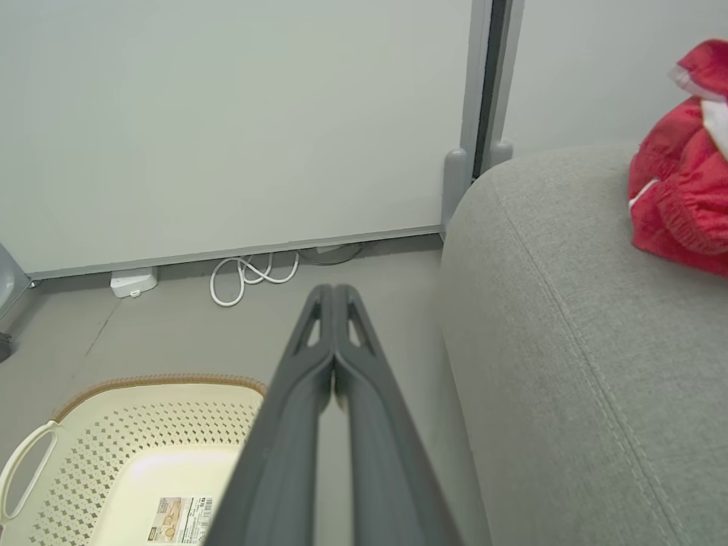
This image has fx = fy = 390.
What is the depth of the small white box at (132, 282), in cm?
81.4
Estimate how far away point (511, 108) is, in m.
0.632
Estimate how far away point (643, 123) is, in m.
0.643
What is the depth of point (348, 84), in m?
0.596
